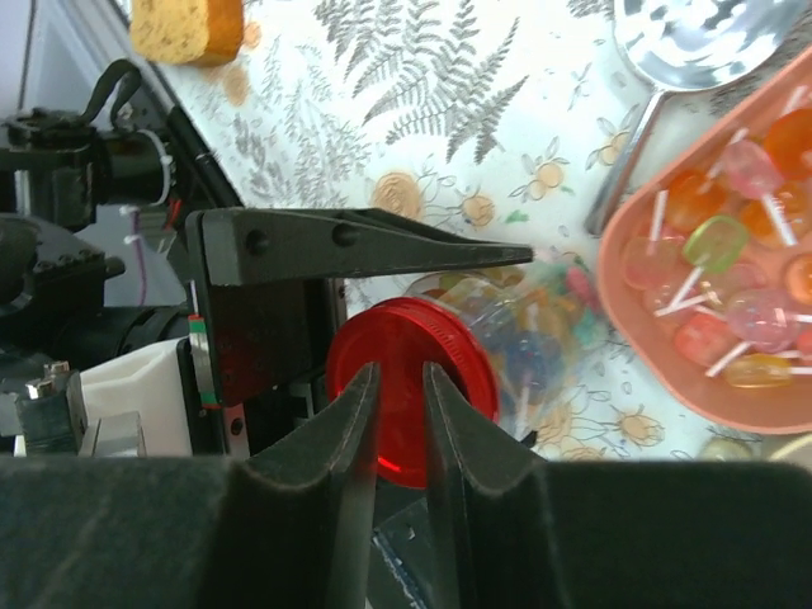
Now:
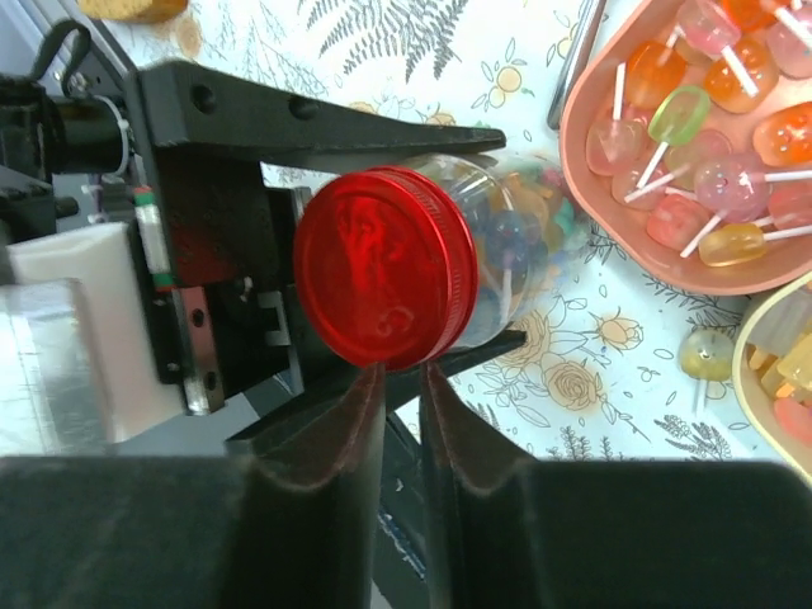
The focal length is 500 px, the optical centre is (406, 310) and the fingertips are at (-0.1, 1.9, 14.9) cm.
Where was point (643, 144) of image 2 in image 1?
[677, 260]
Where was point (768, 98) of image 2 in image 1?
[805, 238]
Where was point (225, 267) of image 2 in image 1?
[264, 379]
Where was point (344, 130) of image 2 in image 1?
[382, 253]
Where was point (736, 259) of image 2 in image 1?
[762, 384]
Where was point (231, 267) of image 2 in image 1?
[269, 377]
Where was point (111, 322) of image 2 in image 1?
[158, 439]
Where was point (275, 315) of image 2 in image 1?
[305, 404]
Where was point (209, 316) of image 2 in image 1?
[246, 423]
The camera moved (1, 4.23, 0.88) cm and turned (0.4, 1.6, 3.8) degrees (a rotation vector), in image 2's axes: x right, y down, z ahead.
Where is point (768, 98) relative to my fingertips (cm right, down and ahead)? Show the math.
In image 1: (805, 238)
Lens distortion: small
Corrected for the turn = (805, 238) rotated by (-0.4, -1.6, -3.8) degrees = (777, 218)
Parallax in y = 218 − 98 = 120 px
Pixels from centre = 218 − 310 = -92 px
Depth = (focal length × move down − pixels from centre × move ahead) ÷ parallax = (500 × 4.23 − (-92) × 0.88) ÷ 120 = (2115 − (-80.96)) ÷ 120 = 2195.96 ÷ 120 = 18.3 cm
Right of the camera ≈ 13.4 cm
Down from the camera ≈ -7.9 cm
Offset = (right, down, depth) − fingertips = (13.4, -7.9, 18.3) − (-0.1, 1.9, 14.9) = (13.5, -9.8, 3.4) cm
Between the fingers? no
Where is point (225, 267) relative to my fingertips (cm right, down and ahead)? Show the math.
In image 1: (264, 379)
Lens distortion: small
Corrected for the turn = (264, 379) rotated by (-0.4, -1.6, -3.8) degrees = (254, 393)
Parallax in y = 393 − 267 = 126 px
Pixels from centre = 393 − 310 = 83 px
Depth = (focal length × move down − pixels from centre × move ahead) ÷ parallax = (500 × 4.23 − 83 × 0.88) ÷ 126 = (2115 − 73.04) ÷ 126 = 2041.96 ÷ 126 = 16.2 cm
Right of the camera = (x − centre x) × depth ÷ focal length = (225 − 406) × 16.2 ÷ 500 = -5.9 cm
Down from the camera = (y − centre y) × depth ÷ focal length = (267 − 310) × 16.2 ÷ 500 = -1.4 cm
Offset = (right, down, depth) − fingertips = (-5.9, -1.4, 16.2) − (-0.1, 1.9, 14.9) = (-5.8, -3.3, 1.3) cm
Between the fingers? no
